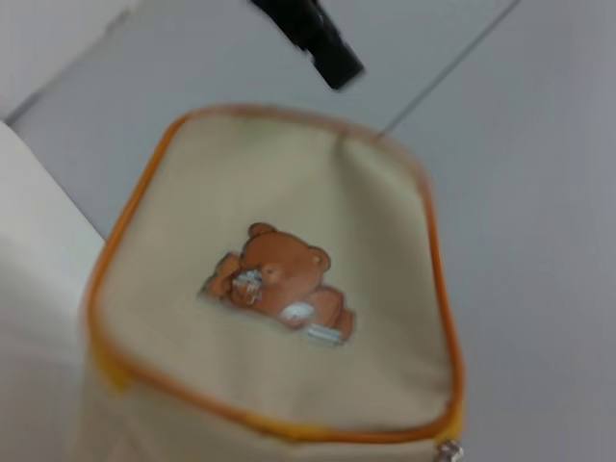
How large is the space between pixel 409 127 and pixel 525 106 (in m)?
0.116

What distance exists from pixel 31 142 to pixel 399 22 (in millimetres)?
497

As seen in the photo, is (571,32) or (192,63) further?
(192,63)

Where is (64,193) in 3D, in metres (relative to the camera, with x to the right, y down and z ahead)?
(-0.307, -0.047, 0.721)

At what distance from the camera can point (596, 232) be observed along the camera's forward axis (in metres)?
0.535

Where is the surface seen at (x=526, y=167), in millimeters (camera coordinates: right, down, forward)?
(206, -63, 570)

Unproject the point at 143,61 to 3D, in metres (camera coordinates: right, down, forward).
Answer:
(-0.224, -0.225, 0.773)

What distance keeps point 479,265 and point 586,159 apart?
14.2 centimetres

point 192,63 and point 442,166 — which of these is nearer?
point 442,166

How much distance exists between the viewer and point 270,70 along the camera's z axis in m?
0.704

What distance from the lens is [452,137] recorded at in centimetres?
60.4

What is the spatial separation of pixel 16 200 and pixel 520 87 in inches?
21.42

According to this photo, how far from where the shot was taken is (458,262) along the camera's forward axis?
0.561 m

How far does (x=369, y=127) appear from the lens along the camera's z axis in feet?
2.075

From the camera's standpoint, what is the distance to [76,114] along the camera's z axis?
0.772 meters

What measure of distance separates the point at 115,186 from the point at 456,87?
1.365 feet

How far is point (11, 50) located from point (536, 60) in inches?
24.49

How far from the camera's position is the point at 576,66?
0.588 meters

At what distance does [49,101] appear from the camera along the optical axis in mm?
790

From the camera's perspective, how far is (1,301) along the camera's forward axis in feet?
1.609
